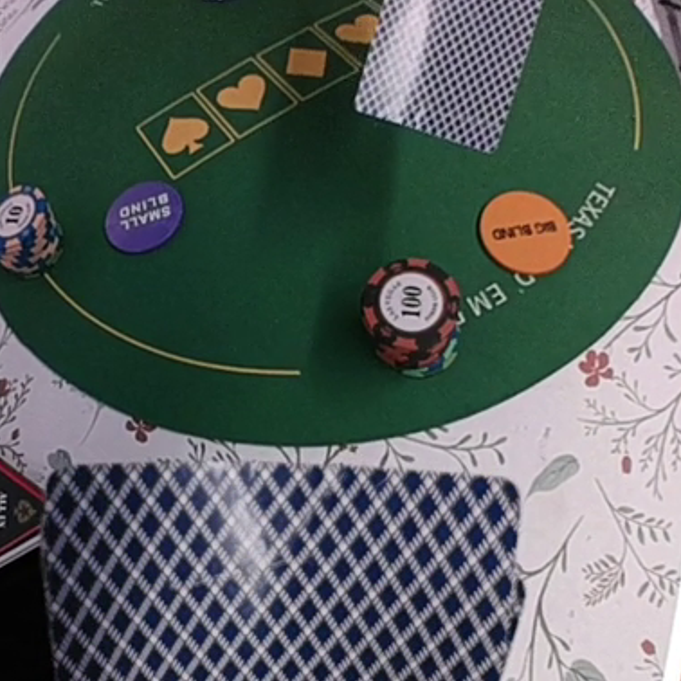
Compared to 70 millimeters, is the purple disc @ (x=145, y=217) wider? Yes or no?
no

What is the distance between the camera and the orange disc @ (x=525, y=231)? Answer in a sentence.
The camera is 289 millimeters from the orange disc @ (x=525, y=231).

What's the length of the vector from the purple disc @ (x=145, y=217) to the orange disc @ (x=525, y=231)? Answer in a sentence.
I get 206 millimeters.

